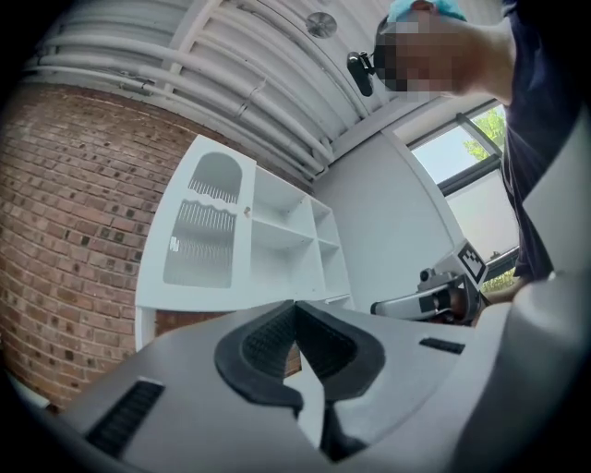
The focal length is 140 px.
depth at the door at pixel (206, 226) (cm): 37.8
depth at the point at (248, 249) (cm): 44.0
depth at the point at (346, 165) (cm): 141.5
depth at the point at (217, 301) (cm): 31.9
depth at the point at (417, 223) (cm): 84.5
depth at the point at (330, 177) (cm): 155.0
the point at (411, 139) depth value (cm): 110.7
